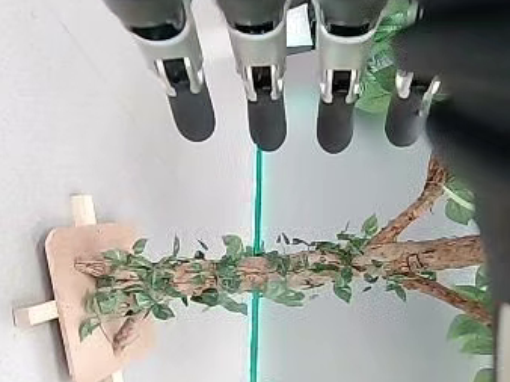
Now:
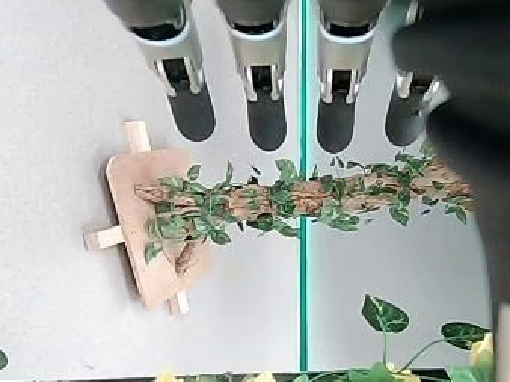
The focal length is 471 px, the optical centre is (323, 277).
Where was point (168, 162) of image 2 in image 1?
[113, 236]
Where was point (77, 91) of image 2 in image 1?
[23, 166]
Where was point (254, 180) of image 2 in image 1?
[200, 255]
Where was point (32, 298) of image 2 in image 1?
out of view
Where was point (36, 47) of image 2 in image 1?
out of view
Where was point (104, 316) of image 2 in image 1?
out of view
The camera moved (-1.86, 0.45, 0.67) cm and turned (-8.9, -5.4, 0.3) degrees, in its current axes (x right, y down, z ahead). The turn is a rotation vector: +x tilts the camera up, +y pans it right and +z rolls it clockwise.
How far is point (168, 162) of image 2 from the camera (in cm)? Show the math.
Same point in image 1: (113, 236)
Lens distortion: small
Corrected for the turn = (113, 236) rotated by (8.9, 5.4, -0.3) degrees = (159, 165)
Disparity in x = 159 − 168 = -9 px, too small to triangulate
Estimated depth ≈ 97.0 cm
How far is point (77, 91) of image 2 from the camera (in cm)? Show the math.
Same point in image 1: (23, 166)
Lens distortion: small
Corrected for the turn = (23, 166) rotated by (8.9, 5.4, -0.3) degrees = (69, 95)
Disparity in x = 69 − 77 = -8 px, too small to triangulate
Estimated depth ≈ 86.4 cm
